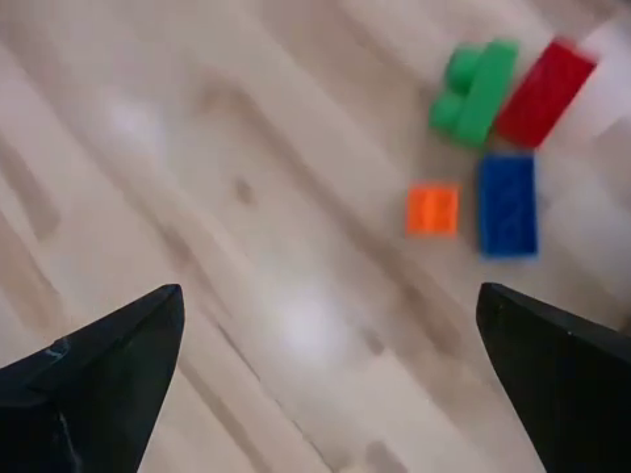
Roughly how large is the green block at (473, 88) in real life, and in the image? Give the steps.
True size ≈ 6.3 cm
Endpoints: (454, 137), (492, 42)
Apparent size = √((492 − 454)² + (137 − 42)²) = 102 px
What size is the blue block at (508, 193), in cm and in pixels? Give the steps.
True size ≈ 6.3 cm
Endpoints: (508, 155), (508, 256)
Apparent size = 256 − 155 = 101 px
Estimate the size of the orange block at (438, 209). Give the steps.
True size ≈ 3.1 cm
Endpoints: (406, 208), (456, 210)
Apparent size = √((456 − 406)² + (210 − 208)²) = 50 px
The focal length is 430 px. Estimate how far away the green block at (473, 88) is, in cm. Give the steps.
Depth = focal length × true size / apparent size = 430 × 6.3 / 102 = 26.6 cm
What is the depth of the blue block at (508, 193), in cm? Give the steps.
Depth = focal length × true size / apparent size = 430 × 6.3 / 101 = 26.8 cm
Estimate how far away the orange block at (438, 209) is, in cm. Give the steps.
Depth = focal length × true size / apparent size = 430 × 3.1 / 50 = 26.7 cm
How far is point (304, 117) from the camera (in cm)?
31.7
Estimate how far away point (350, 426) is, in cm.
29.7
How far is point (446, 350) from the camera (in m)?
0.288
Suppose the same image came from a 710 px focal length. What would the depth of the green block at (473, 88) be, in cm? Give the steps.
Depth = focal length × true size / apparent size = 710 × 6.3 / 102 = 43.9 cm
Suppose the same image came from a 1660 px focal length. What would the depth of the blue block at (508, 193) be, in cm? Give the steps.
Depth = focal length × true size / apparent size = 1660 × 6.3 / 101 = 103.5 cm
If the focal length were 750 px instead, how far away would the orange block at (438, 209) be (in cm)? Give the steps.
Depth = focal length × true size / apparent size = 750 × 3.1 / 50 = 46.5 cm
